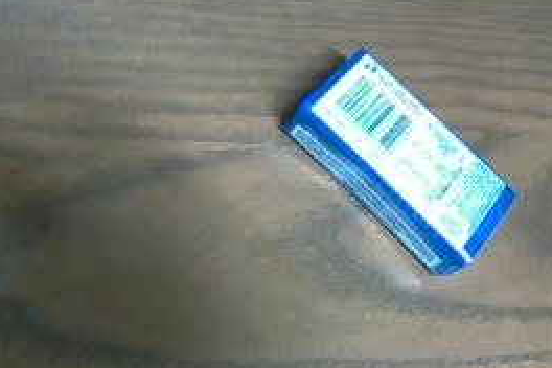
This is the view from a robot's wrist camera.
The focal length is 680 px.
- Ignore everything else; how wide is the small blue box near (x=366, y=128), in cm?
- 3.9cm.
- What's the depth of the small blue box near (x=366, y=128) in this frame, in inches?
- 8.9in.
